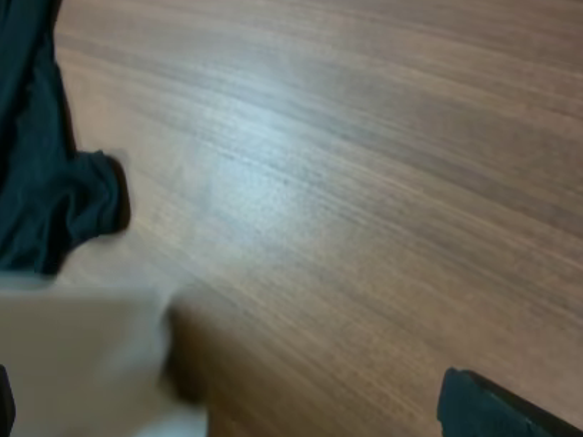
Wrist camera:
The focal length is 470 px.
the depth at point (477, 184)? Use inches. about 12.5 inches
the depth at point (96, 27)? Use inches. about 19.3 inches
the depth at point (246, 236)? Use inches. about 14.9 inches
the depth at point (85, 3)? Use inches. about 19.8 inches
the depth at point (266, 393)? Use inches. about 13.8 inches
the depth at point (435, 277)? Use inches. about 12.6 inches
Please estimate how far point (266, 393) lies from point (435, 277). Use inches. about 5.9 inches
